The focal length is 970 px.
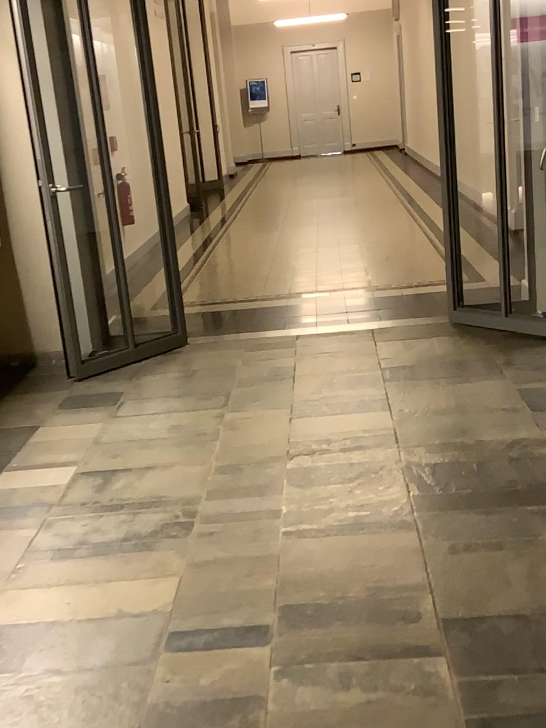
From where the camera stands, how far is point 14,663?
2705mm

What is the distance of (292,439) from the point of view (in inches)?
163

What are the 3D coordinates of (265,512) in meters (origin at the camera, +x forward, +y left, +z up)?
(3.48, 0.03, -0.53)

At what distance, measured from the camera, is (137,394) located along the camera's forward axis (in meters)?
4.95

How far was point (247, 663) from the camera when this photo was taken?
260cm

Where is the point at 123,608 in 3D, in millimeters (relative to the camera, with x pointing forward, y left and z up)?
(2936, 443, -725)

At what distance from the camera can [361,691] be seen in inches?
95.6

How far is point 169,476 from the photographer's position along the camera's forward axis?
3.89 meters

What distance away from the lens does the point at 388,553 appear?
309cm

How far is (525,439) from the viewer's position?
3882mm

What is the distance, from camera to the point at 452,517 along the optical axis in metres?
3.29

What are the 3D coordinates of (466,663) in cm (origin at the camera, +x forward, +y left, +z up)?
(249, -49, -75)
